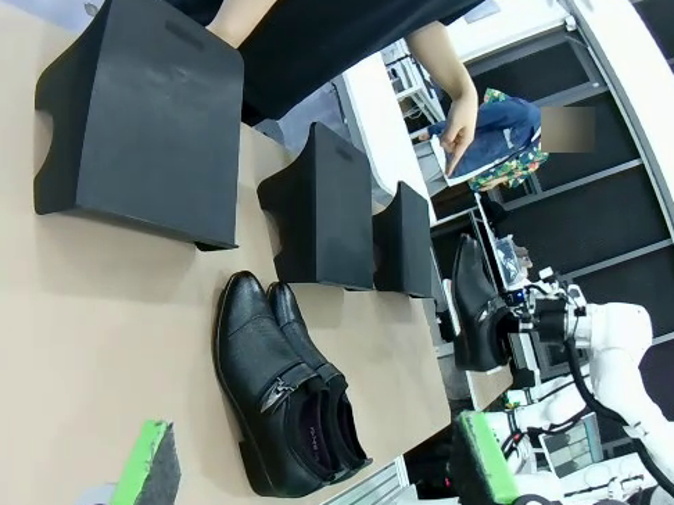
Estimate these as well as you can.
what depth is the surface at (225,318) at I'd estimate 561 mm.
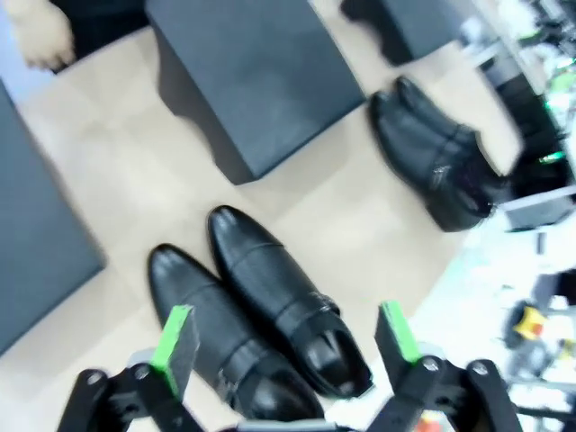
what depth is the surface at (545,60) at I'd estimate 1371 mm.
